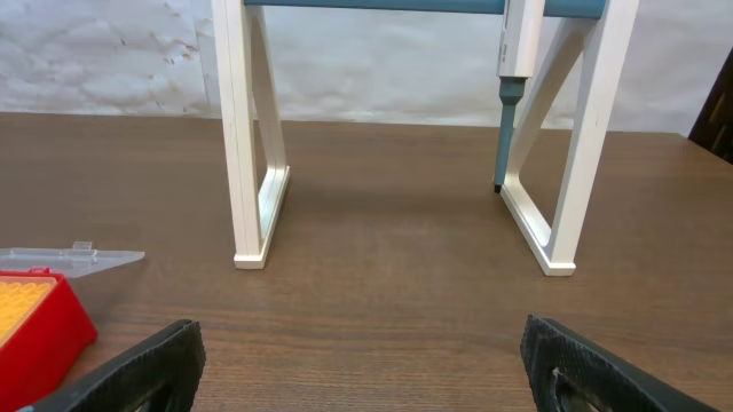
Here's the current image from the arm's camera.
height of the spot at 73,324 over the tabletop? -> 3.0 cm
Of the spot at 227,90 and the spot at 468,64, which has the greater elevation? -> the spot at 227,90
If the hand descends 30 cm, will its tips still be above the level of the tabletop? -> no
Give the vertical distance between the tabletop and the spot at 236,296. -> 0.0 cm
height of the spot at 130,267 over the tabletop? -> 0.0 cm
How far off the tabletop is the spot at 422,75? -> 7.7 cm
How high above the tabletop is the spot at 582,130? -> 13.3 cm
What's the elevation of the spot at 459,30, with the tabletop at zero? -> 14.3 cm
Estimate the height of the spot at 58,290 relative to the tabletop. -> 5.7 cm
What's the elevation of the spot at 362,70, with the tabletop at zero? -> 8.2 cm
